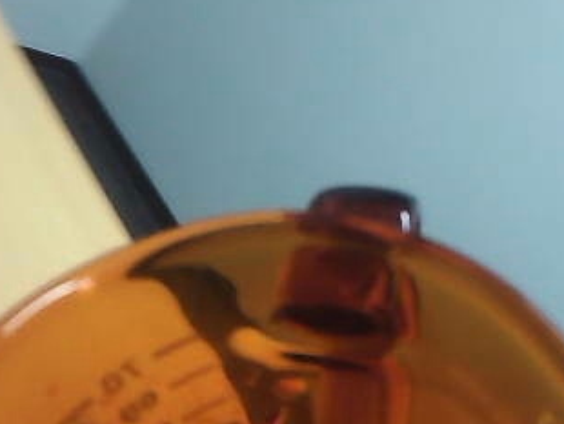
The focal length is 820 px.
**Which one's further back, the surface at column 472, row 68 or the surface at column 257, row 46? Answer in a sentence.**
Seen from the camera, of the surface at column 472, row 68 and the surface at column 257, row 46 the further one is the surface at column 257, row 46.

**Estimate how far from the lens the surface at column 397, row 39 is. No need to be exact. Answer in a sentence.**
The estimated depth of the surface at column 397, row 39 from the camera is 1.8 meters.

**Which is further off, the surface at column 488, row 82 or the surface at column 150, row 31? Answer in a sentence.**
As for the surface at column 488, row 82 and the surface at column 150, row 31, the farther away is the surface at column 150, row 31.

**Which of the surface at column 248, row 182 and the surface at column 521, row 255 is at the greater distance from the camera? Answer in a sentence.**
Between the surface at column 248, row 182 and the surface at column 521, row 255, the more distant from the lens is the surface at column 248, row 182.

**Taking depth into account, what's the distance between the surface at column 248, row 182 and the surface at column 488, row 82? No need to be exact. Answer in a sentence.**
The vector from the surface at column 248, row 182 to the surface at column 488, row 82 has a length of 0.7 meters.

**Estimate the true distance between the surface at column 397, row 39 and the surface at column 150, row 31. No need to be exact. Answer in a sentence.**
The direct distance between the surface at column 397, row 39 and the surface at column 150, row 31 works out to 0.8 meters.

